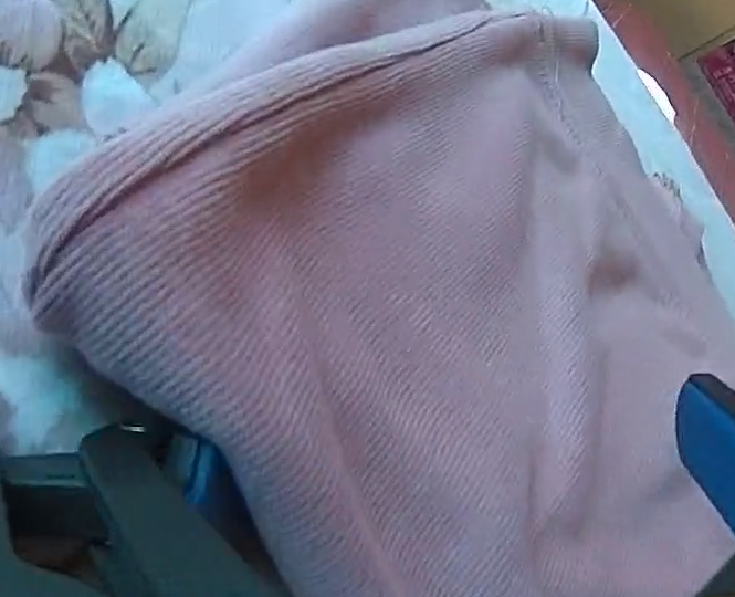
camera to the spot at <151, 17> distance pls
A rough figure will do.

About 158 millimetres from the camera.

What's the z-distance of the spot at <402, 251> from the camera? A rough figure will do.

Approximately 166 millimetres.

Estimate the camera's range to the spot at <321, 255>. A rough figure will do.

Close to 146 millimetres.

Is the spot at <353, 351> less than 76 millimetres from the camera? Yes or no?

no

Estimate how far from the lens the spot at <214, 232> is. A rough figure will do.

I'd estimate 121 millimetres.

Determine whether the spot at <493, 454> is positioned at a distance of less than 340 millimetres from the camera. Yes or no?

yes

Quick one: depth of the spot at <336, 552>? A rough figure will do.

The depth is 124 millimetres.

